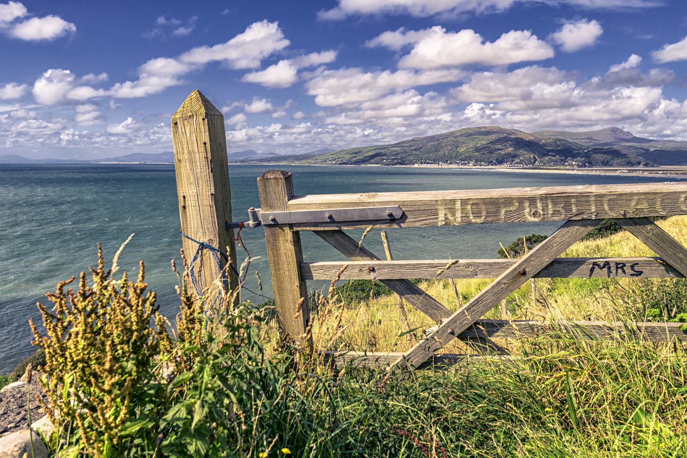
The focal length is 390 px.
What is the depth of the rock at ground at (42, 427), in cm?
210.7
